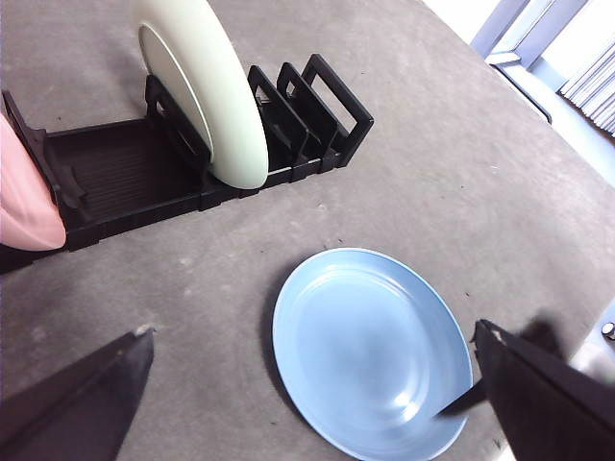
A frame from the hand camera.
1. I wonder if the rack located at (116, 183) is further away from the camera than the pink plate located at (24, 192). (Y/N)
Y
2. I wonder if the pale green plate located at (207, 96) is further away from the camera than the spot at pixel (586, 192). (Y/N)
N
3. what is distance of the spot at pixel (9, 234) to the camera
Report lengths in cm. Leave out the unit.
25.5
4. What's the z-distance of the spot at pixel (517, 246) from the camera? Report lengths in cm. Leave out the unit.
61.0
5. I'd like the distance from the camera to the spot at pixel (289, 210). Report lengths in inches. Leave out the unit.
19.0
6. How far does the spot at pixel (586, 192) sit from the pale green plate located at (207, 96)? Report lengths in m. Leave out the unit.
0.730
